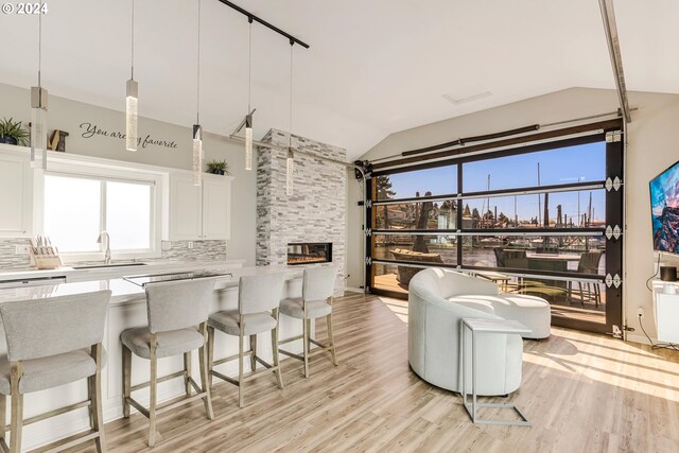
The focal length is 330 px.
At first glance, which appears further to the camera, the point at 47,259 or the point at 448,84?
the point at 448,84

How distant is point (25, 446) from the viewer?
2.09m

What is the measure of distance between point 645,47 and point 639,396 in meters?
3.25

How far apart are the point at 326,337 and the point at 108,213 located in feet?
11.7

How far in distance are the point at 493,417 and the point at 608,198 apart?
3689 mm

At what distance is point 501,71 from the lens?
14.1 ft

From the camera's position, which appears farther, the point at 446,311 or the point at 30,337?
the point at 446,311

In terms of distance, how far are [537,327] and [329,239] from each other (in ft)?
12.8

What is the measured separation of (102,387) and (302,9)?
3.67 meters

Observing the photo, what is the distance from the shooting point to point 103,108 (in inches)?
178

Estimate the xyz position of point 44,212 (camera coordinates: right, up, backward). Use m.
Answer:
(-3.65, 0.17, -4.07)

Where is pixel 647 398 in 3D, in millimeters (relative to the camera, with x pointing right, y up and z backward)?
(2654, -1480, -2834)

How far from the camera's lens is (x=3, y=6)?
3041mm

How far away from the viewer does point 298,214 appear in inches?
244

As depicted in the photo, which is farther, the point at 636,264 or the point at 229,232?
the point at 229,232

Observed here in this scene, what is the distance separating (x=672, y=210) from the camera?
132 inches

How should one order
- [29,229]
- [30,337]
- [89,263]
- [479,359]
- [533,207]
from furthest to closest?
1. [533,207]
2. [89,263]
3. [29,229]
4. [479,359]
5. [30,337]

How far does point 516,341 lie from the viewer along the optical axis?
114 inches

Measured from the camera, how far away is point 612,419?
251 cm

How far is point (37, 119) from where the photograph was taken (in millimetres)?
2285

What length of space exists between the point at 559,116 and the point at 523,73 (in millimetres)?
1066

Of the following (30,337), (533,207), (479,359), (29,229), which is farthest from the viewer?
(533,207)

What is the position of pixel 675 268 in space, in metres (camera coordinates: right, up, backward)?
(3.82, -0.48, -3.74)
